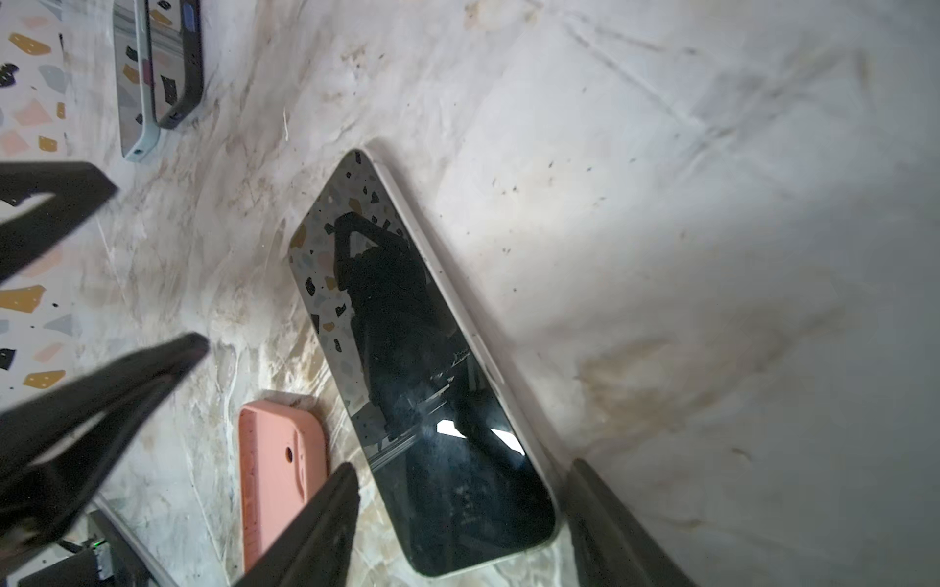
In the pointing direction, the distance still to close between the jaws and the phone near 407,355 is 4 centimeters.
Measured from the fingertips, the case near 277,473 is 15 centimeters away.
The lateral offset of the phone near 407,355 from the gripper fingertips is 2 centimeters to the left.
